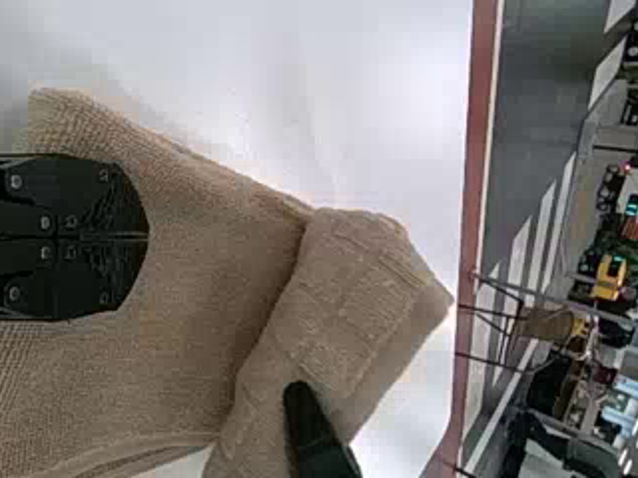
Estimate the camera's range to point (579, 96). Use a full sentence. In camera coordinates, point (579, 96) has a depth of 5.23 metres.
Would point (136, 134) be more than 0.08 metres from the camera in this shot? Yes
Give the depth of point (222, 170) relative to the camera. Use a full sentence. The distance from the camera to point (222, 170) comes out to 0.23 metres.
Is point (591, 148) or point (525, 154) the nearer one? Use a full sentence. From the camera's viewpoint, the closer of point (591, 148) and point (525, 154) is point (525, 154).
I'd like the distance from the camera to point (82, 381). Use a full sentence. Point (82, 381) is at a depth of 0.18 metres.
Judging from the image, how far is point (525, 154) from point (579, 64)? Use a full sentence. The Euclidean distance from point (525, 154) to point (579, 64) measures 1.69 metres.
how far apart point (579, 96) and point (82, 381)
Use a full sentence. In the real scene, point (579, 96) and point (82, 381) are separated by 6.20 metres, point to point.
